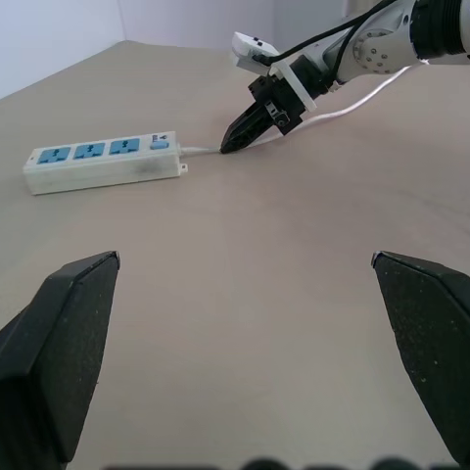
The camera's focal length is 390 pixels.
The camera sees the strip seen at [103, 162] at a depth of 42.9cm.
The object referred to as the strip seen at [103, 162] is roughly 17.2cm long.
